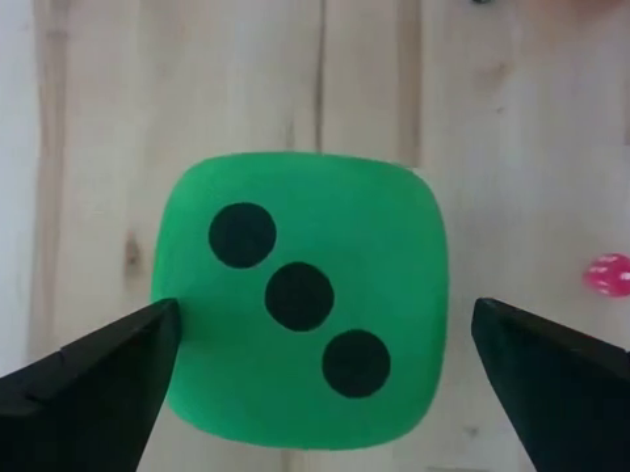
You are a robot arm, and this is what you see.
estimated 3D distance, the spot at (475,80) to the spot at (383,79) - 4.0 centimeters.
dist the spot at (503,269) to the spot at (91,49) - 21.1 centimeters.
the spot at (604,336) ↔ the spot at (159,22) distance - 24.0 centimeters.
